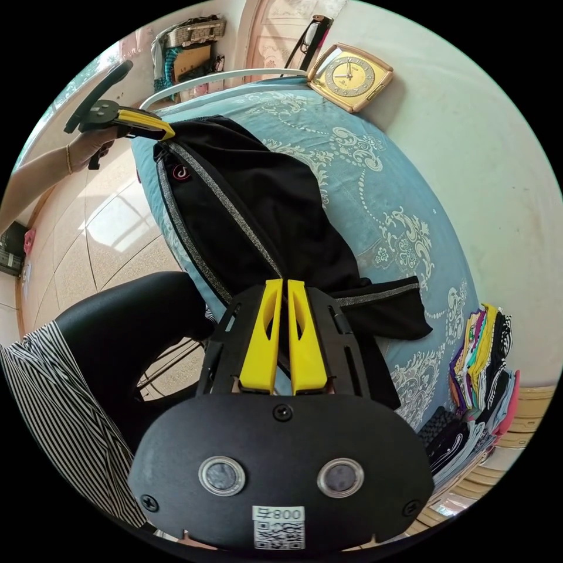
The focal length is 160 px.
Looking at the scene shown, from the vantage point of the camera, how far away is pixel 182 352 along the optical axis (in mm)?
822

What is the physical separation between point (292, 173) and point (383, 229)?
322 millimetres

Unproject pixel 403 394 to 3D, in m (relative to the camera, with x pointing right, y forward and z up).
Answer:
(0.407, 0.391, -0.366)

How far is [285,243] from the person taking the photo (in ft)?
1.193

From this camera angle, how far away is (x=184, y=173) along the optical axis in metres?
0.326

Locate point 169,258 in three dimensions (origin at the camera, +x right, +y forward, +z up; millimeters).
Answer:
(-734, 902, 176)

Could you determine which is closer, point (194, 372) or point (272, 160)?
point (272, 160)

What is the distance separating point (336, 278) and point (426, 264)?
0.428 meters

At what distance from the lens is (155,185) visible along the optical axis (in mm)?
322

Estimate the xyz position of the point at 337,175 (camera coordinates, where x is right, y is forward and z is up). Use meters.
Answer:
(0.175, 0.443, 0.356)

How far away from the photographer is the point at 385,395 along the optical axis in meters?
0.356

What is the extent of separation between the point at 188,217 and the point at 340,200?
0.411m

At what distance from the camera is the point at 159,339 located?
273 mm

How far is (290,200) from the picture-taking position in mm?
373

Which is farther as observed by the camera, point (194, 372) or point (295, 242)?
point (194, 372)

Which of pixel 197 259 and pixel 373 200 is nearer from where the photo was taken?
pixel 197 259

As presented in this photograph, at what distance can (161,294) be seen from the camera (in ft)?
0.936

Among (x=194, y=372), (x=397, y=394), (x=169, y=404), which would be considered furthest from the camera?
(x=194, y=372)

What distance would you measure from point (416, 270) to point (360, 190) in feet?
1.084

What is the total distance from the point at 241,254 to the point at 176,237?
0.547ft

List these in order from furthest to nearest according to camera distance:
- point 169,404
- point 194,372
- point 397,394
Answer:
1. point 194,372
2. point 397,394
3. point 169,404

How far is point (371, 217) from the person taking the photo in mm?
443

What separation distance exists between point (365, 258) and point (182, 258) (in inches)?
18.33
